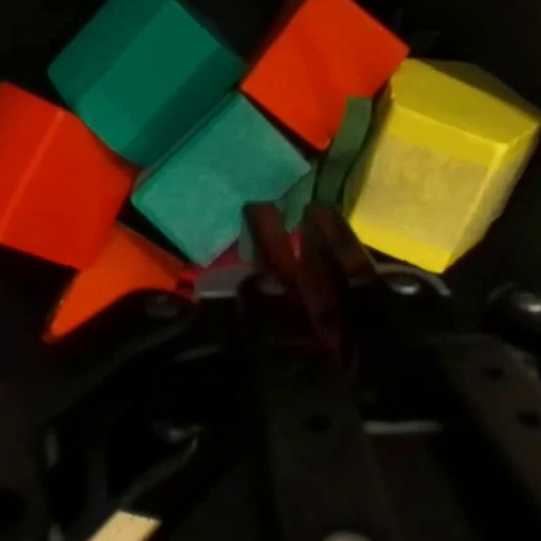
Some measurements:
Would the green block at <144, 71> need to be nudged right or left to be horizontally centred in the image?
right

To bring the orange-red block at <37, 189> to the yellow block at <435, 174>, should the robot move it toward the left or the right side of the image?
right

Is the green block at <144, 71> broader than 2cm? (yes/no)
Yes.

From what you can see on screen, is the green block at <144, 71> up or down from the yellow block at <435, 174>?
up

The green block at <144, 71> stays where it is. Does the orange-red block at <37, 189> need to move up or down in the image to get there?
up

